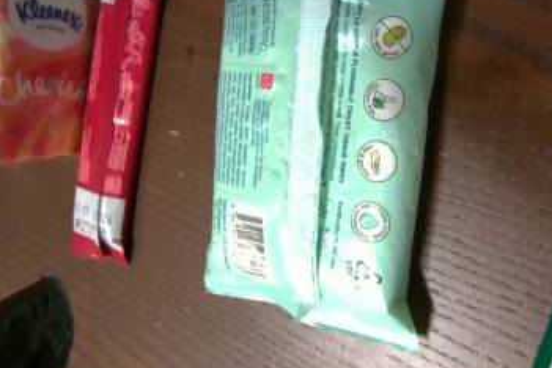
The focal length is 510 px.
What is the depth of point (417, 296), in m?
0.171
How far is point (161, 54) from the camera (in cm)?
21.9
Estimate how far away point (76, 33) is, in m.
0.220
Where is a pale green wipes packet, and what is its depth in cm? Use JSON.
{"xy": [323, 92], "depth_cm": 16.2}
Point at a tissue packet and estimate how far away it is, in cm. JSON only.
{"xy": [27, 24], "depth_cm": 20.1}
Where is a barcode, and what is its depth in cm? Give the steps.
Pixel: (247, 228)
Endpoints: (243, 207), (250, 274)
Apparent span = √((250 − 243)² + (274 − 207)²) = 67 px
Physical span ≈ 2.4 cm
Distance = focal length × physical span ÷ apparent span = 510 × 2.4 ÷ 67 = 18.3 cm
